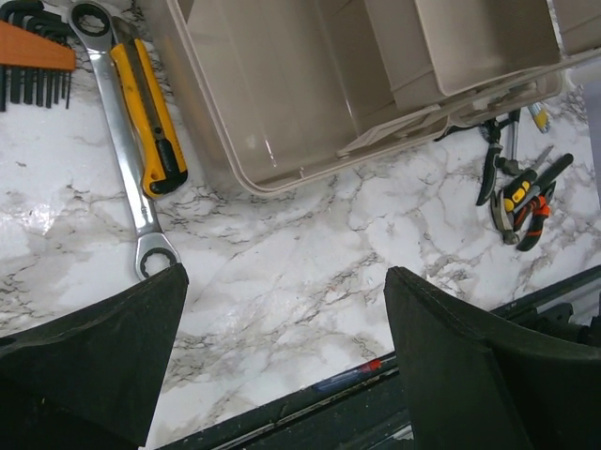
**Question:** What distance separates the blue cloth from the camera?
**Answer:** I don't see any blue cloth in this image.

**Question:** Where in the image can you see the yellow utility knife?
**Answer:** (150, 117)

